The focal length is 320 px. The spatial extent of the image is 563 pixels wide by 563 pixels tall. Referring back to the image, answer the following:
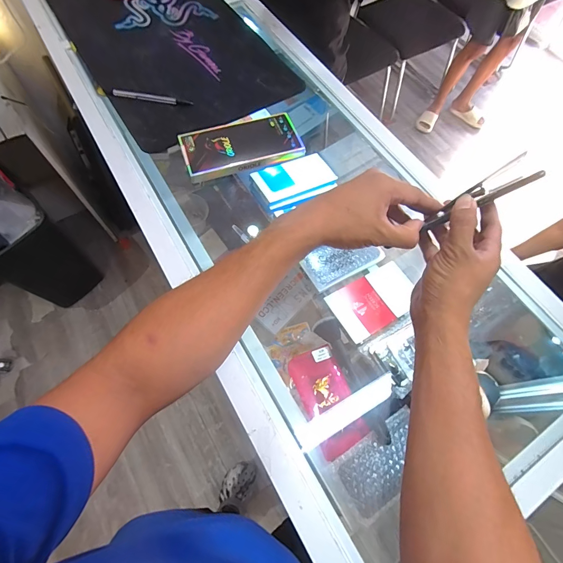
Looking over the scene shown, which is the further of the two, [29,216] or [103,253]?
[103,253]

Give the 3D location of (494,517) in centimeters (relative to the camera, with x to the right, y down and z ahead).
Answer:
(16.1, 17.8, 24.1)

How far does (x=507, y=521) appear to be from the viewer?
9.42 inches

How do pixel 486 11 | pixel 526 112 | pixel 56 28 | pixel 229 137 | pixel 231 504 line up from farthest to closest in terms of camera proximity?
pixel 526 112, pixel 486 11, pixel 231 504, pixel 56 28, pixel 229 137

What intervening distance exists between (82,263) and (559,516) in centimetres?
249.0

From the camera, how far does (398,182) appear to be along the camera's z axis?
1.080 feet

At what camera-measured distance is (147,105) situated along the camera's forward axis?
19.91 inches

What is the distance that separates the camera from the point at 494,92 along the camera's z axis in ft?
6.659

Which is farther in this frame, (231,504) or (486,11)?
(486,11)

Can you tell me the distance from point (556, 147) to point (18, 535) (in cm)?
278.6

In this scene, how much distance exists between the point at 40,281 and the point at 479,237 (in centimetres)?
196.9

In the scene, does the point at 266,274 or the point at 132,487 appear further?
the point at 132,487

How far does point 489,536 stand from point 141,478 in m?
1.324

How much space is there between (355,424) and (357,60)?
6.325ft

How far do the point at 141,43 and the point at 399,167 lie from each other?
50.2 centimetres

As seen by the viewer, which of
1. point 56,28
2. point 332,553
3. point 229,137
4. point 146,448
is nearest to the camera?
point 332,553

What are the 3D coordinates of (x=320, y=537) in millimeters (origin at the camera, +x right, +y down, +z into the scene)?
(36, 232, 289)

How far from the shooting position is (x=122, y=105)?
508 mm

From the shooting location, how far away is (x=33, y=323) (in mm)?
1463

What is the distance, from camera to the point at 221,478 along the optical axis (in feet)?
4.057

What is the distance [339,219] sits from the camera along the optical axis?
1.064 ft

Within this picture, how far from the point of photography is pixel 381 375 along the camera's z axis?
541mm

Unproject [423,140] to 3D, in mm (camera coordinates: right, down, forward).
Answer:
(923, -916, 2081)
